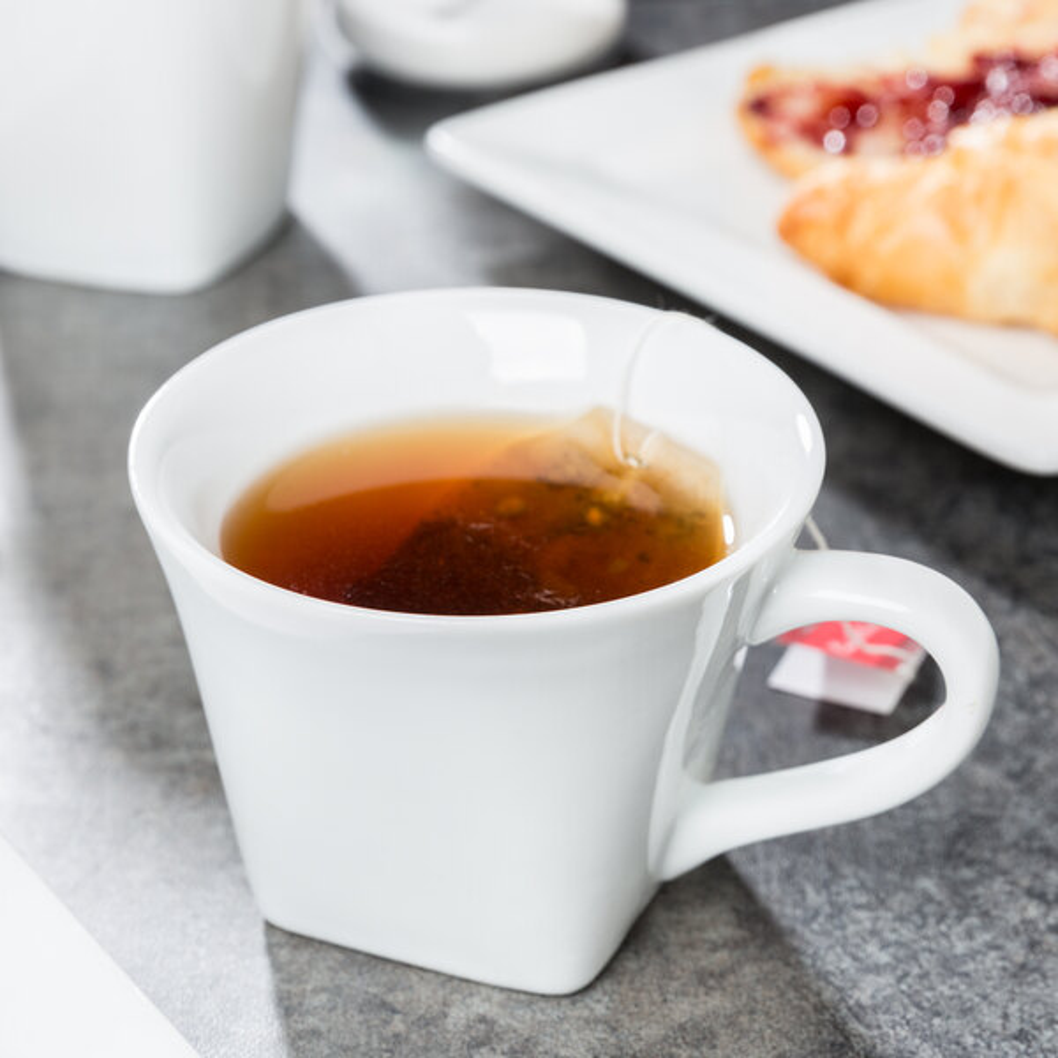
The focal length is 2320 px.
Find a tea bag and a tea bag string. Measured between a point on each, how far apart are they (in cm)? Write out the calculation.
Tea bag: pixel (559, 524), depth ≈ 30.5 cm
Tea bag string: pixel (626, 395), depth ≈ 31.9 cm
Offset across the image ≈ 2.0 cm
Depth offset = 31.9 − 30.5 = 1.4 cm
Total distance = √(offset across the image² + depth offset²) = √(2.0² + 1.4²) = 2.4 cm
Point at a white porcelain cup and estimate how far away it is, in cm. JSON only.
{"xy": [517, 706], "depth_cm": 26.8}
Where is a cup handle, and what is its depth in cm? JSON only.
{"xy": [859, 769], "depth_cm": 29.4}
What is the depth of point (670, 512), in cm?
30.7
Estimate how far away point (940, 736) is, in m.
0.286
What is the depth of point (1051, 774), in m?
0.343
